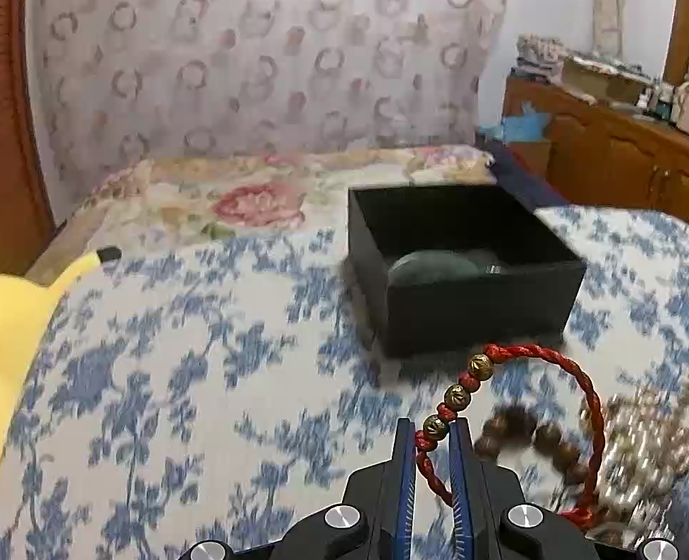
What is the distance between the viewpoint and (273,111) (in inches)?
78.67

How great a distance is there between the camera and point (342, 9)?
1787 mm

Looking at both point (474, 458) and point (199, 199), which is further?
point (199, 199)

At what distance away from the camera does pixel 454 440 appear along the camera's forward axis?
0.105 meters

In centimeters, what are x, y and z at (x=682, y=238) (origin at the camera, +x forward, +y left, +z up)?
(39.5, -38.7, 5.9)

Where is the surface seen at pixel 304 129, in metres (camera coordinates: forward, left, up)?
(2.077, 0.221, 0.741)

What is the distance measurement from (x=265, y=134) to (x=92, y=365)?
195.6 cm

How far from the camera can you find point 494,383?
0.237 m

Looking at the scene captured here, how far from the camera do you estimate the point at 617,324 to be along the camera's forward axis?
10.80 inches

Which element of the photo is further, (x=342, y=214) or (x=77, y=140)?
(x=77, y=140)

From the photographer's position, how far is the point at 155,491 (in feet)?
0.608

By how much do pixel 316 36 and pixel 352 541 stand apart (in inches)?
84.27

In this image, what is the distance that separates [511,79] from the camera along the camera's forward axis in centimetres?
207.8

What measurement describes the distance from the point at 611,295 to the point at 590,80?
1.728 metres

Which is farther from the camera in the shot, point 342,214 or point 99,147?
point 99,147

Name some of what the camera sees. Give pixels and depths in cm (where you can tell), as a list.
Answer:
- bed (164,380): 24.7 cm
- bead bracelet (521,439)
- cord bracelet (548,361)

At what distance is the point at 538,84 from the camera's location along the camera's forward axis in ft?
6.189

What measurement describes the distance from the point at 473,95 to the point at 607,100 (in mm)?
765
